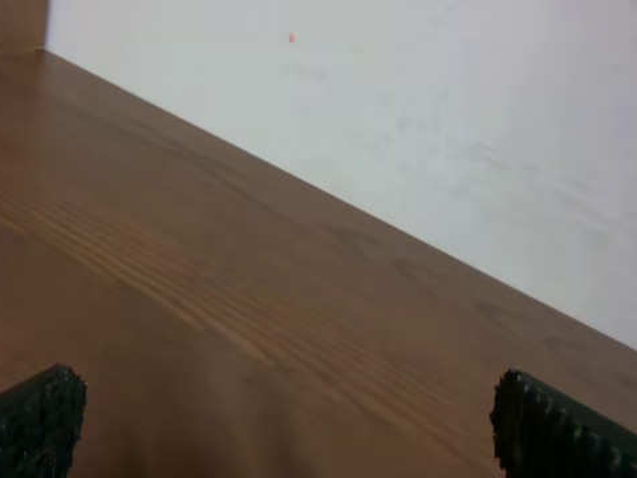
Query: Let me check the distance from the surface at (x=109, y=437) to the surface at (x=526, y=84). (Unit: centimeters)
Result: 54.7 centimeters
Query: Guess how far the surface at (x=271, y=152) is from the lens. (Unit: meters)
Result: 0.616 meters
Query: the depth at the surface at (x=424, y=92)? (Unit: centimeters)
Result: 54.5 centimeters
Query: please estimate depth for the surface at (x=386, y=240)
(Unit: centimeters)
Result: 57.4 centimeters
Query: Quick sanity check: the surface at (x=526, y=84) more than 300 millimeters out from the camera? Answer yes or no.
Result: yes
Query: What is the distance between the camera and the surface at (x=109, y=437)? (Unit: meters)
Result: 0.230 meters
